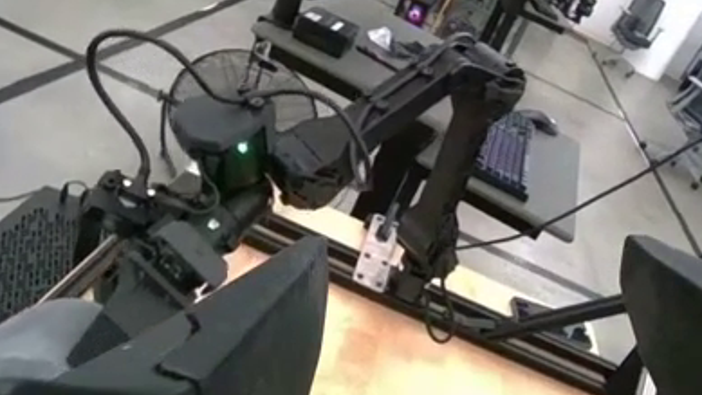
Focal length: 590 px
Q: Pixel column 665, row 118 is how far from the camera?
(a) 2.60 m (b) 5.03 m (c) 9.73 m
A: b
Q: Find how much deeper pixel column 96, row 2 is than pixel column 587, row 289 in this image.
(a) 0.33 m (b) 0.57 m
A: b
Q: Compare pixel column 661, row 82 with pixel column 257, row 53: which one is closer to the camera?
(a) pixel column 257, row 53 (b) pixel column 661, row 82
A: a
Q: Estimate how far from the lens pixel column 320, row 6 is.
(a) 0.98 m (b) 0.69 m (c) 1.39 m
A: c
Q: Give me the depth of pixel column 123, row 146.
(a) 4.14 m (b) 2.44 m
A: b
